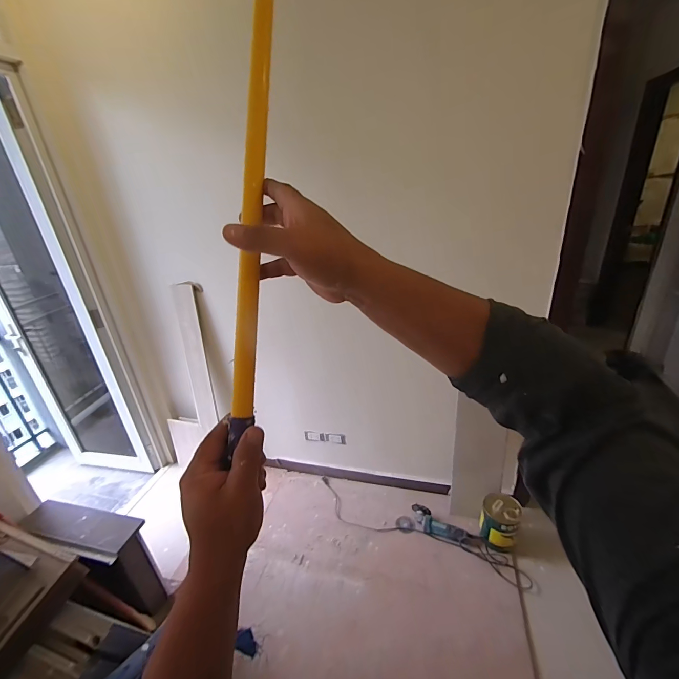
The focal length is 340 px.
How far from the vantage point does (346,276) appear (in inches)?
11.34

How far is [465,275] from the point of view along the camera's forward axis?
1481 mm

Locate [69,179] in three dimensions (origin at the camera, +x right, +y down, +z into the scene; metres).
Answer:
(-1.166, -0.689, 1.470)

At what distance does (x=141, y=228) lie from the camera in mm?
1668

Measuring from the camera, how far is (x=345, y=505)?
1.748 m

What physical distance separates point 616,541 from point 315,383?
1.666 m

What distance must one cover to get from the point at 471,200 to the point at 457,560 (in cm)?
149.3

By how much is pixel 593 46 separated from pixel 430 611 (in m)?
1.978

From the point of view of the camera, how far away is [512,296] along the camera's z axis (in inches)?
54.69

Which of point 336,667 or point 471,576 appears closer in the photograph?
point 336,667

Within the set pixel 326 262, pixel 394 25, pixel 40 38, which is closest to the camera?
pixel 326 262

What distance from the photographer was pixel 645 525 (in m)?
0.208

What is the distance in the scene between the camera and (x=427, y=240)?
1.500 metres

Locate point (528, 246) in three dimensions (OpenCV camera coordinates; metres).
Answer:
(0.702, -0.346, 1.266)

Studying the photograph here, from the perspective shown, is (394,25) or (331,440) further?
(331,440)

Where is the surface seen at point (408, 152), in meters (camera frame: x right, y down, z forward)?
(0.276, -0.751, 1.366)

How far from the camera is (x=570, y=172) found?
1.104 metres

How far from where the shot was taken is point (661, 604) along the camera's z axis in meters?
0.194

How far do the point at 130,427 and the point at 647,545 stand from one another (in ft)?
7.650

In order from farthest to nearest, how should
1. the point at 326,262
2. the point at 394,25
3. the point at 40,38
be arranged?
the point at 40,38
the point at 394,25
the point at 326,262

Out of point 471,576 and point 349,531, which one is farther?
point 349,531

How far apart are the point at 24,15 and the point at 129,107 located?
15.24 inches

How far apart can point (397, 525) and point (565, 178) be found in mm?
1568
